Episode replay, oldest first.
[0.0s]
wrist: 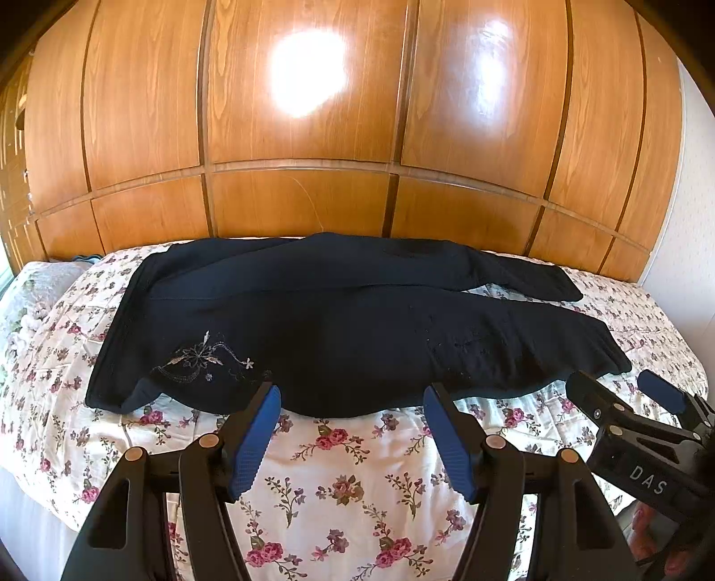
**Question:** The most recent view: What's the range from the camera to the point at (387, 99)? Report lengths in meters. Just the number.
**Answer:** 0.388

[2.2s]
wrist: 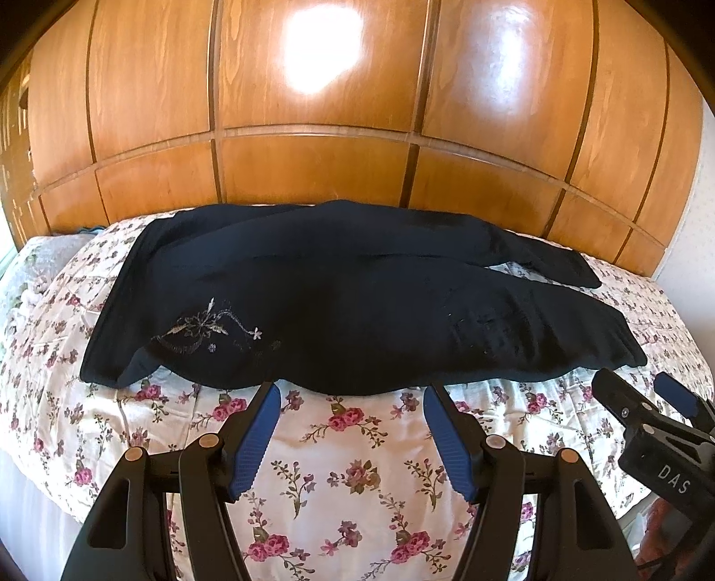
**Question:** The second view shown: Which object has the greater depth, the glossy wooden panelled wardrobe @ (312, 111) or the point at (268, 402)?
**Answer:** glossy wooden panelled wardrobe @ (312, 111)

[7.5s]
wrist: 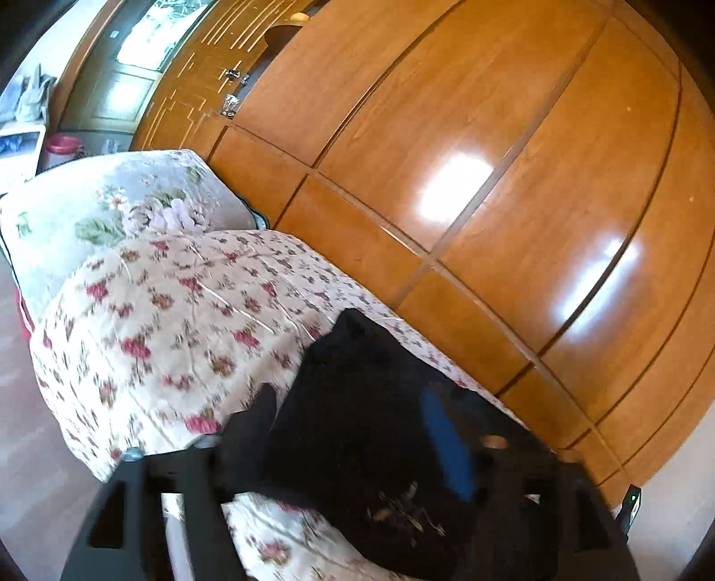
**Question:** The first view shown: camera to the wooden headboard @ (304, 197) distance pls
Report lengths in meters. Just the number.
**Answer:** 0.499

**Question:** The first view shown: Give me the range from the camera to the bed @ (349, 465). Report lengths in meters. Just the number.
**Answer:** 0.216

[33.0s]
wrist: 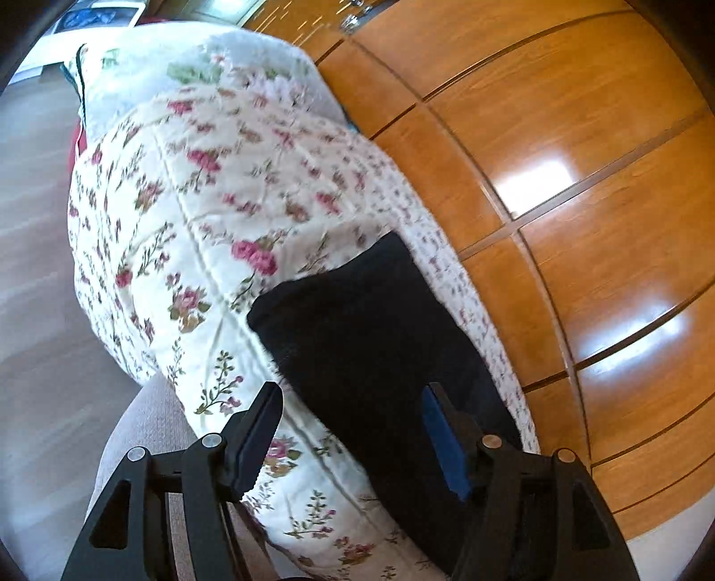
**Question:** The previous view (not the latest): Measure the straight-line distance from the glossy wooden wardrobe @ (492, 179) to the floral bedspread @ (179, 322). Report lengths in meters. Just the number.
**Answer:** 0.656

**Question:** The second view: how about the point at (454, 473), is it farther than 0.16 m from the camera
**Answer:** No

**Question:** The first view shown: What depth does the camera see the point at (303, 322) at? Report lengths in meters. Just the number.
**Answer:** 0.334

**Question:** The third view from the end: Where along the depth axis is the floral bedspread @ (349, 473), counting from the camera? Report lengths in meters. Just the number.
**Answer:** 0.184

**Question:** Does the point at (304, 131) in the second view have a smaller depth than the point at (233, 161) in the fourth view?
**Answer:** No

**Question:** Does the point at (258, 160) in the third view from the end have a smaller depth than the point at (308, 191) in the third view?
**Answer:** Yes

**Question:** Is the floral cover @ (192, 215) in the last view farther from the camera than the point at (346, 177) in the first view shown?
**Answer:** No

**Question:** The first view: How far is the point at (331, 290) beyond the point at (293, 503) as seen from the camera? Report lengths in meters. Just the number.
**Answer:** 0.194

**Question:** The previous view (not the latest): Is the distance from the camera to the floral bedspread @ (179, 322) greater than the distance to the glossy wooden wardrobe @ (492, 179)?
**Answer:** No

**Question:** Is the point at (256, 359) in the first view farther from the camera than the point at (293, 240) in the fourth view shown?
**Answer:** Yes

